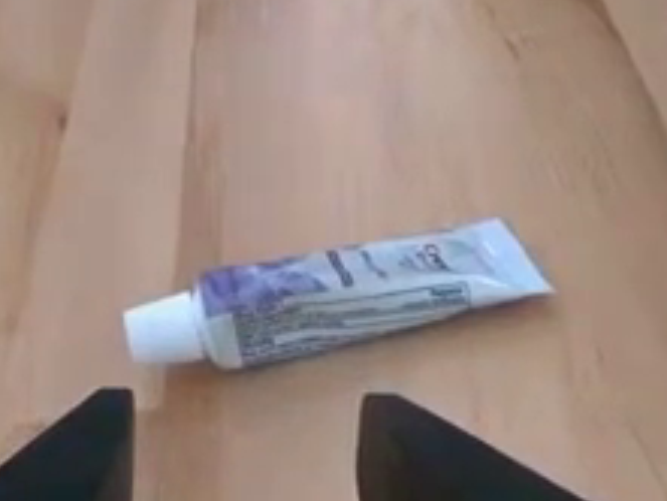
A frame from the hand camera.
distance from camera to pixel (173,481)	22.5 cm.
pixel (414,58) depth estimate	33.0 cm.
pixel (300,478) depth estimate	22.0 cm.
